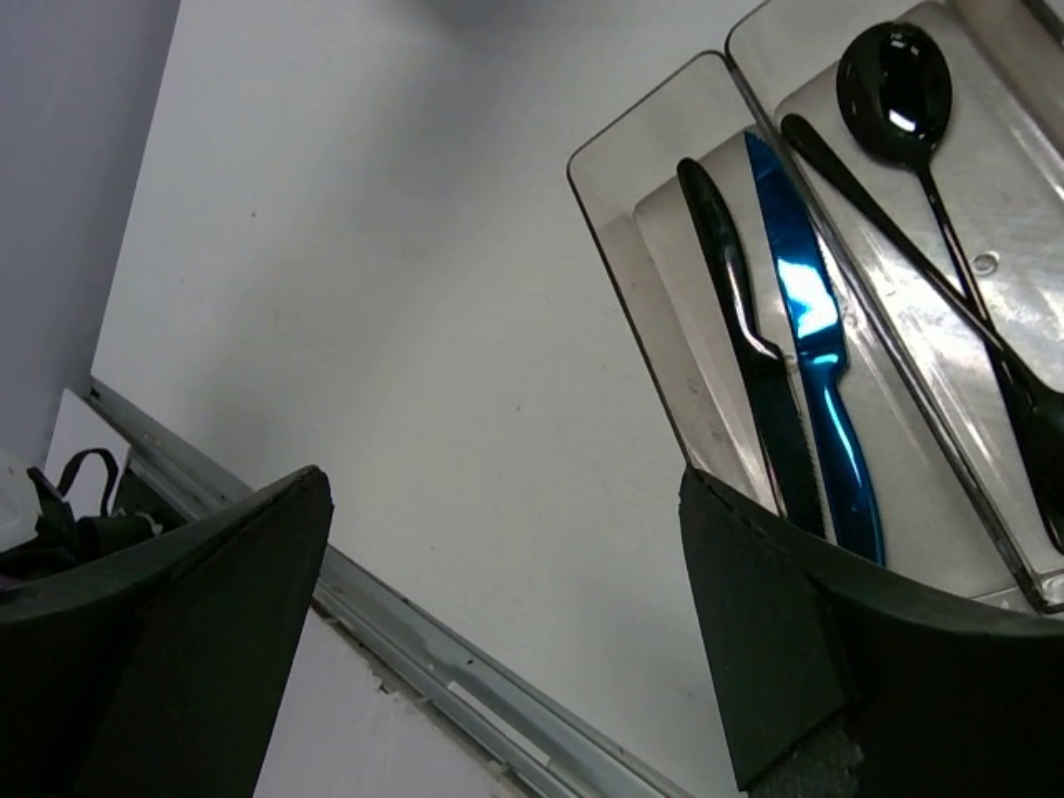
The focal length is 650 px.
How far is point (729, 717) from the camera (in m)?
0.115
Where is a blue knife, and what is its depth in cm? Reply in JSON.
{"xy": [815, 316], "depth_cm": 27.4}
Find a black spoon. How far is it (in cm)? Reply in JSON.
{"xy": [1033, 391], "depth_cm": 22.8}
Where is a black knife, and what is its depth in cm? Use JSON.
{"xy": [762, 366], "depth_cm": 28.4}
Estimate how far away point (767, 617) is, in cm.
9.6
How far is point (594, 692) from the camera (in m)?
0.320
